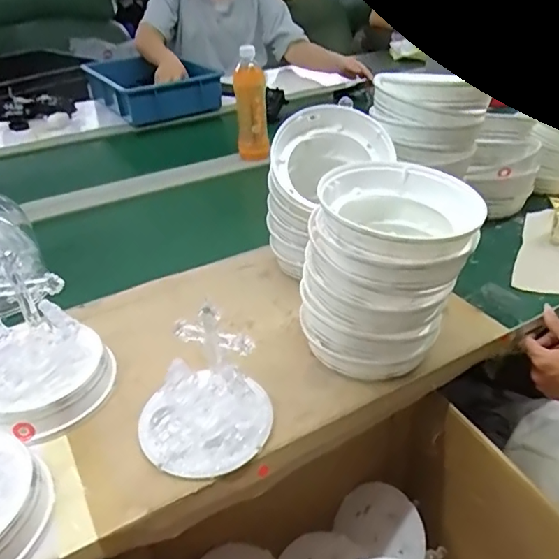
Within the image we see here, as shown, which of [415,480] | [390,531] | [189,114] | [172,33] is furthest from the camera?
[172,33]

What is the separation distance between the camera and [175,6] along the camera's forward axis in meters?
1.54

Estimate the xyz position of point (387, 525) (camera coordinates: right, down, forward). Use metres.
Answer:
(0.136, 0.310, 0.671)

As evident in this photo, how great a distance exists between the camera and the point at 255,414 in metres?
0.53

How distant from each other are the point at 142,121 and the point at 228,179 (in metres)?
0.32

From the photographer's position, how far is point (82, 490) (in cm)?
48.6

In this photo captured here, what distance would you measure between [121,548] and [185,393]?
14.7cm

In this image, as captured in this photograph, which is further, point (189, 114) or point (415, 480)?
point (189, 114)

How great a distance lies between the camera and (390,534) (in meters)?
0.66

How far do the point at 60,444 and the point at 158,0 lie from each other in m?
1.39

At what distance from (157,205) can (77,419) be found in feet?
1.91

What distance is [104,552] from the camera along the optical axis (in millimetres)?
450

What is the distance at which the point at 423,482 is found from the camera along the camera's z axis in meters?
0.74

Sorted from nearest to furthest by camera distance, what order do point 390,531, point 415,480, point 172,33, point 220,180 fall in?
point 390,531
point 415,480
point 220,180
point 172,33

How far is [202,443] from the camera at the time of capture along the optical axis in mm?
505

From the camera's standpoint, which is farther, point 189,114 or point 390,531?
point 189,114

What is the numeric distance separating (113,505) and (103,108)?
1.20 metres

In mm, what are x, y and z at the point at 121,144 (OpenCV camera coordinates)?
(-390, -333, 1317)

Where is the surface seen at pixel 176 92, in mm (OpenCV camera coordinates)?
(-243, -440, 1252)

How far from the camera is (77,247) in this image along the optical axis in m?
0.93

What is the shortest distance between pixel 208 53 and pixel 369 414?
1.35m

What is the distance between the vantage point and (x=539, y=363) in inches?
24.53

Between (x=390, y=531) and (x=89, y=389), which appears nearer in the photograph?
(x=89, y=389)
